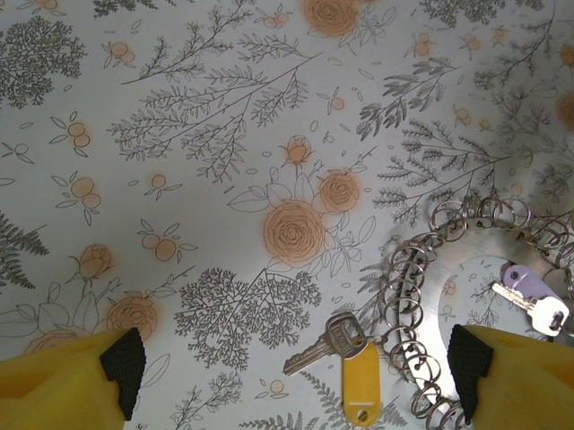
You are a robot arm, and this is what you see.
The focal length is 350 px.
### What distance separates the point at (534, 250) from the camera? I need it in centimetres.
~24.9 centimetres

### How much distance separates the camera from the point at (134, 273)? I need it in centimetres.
~20.0 centimetres

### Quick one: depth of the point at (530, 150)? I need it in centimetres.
~26.9 centimetres

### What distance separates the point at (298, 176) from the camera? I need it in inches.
~9.1 inches

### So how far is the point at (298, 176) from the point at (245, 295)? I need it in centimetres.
~8.3 centimetres

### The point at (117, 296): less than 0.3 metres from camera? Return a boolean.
true

